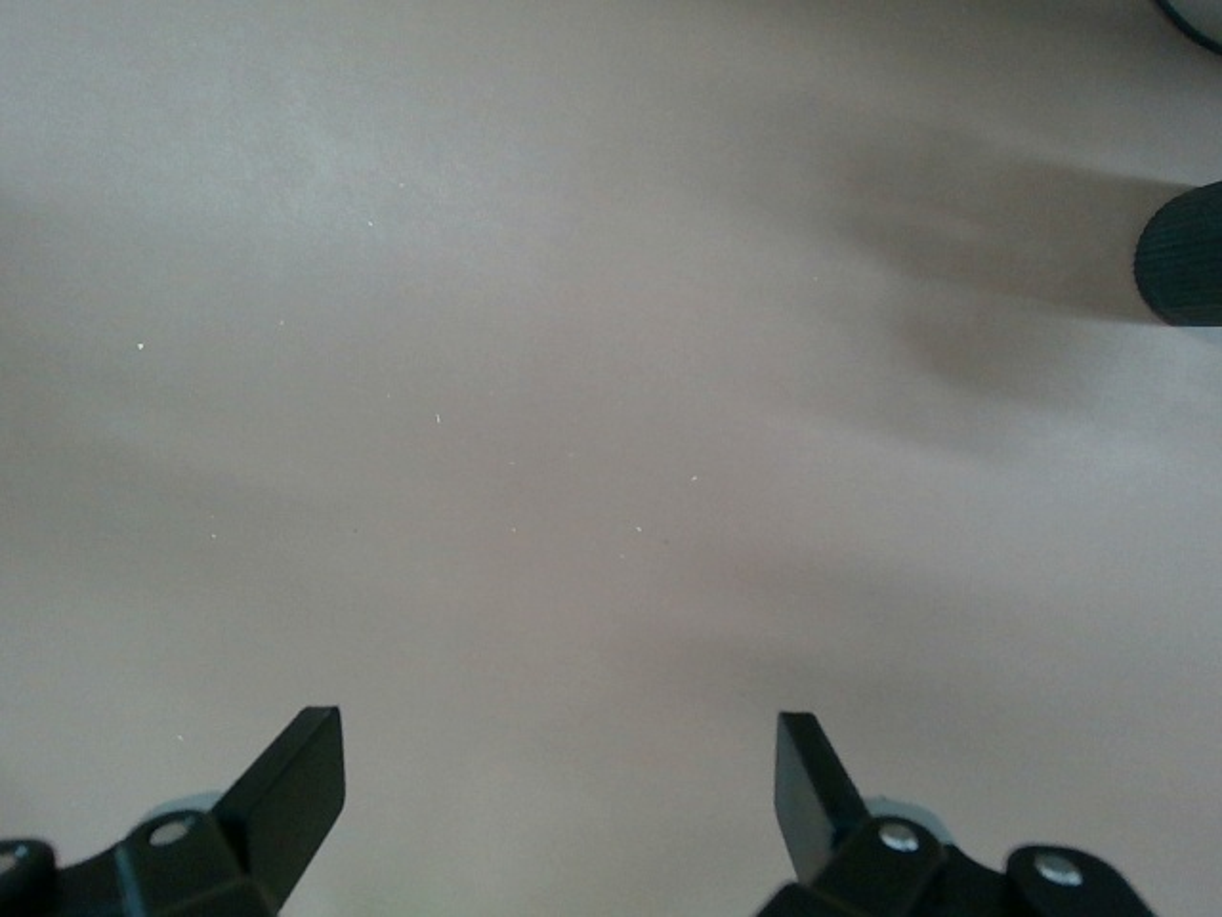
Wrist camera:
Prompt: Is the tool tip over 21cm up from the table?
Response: yes

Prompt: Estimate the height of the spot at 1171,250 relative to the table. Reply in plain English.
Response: It's 3.9cm up.

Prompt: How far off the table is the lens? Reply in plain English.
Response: It's 53.8cm up.

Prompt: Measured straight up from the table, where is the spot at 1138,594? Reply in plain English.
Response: Its height is 0.0cm.

